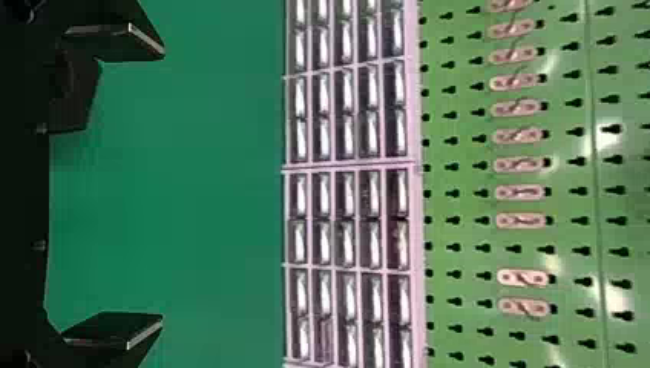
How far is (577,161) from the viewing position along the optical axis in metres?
0.558

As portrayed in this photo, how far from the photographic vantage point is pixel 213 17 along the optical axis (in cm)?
42.4

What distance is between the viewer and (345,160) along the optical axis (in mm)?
542

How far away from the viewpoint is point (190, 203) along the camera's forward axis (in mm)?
383

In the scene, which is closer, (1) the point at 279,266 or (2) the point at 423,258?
(1) the point at 279,266

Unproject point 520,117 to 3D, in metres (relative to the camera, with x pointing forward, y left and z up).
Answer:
(0.584, -0.345, 0.124)

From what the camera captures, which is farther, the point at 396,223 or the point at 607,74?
the point at 607,74

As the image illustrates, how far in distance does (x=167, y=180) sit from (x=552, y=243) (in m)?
0.597

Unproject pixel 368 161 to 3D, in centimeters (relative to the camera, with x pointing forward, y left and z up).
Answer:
(52.7, -6.7, 4.0)

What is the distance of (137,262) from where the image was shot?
12.37 inches

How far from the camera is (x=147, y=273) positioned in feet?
1.069

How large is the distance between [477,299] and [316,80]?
48.4 cm

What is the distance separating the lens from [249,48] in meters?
0.496

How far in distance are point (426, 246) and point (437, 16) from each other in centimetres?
45.1

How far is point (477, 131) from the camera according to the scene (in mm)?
610

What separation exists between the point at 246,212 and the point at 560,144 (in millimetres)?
533

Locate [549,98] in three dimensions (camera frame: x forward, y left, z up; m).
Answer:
(0.570, -0.388, 0.153)

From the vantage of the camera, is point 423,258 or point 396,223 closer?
point 396,223

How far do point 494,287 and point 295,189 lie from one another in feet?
1.292

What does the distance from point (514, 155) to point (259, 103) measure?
0.450 metres

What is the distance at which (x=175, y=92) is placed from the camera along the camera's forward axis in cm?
36.4
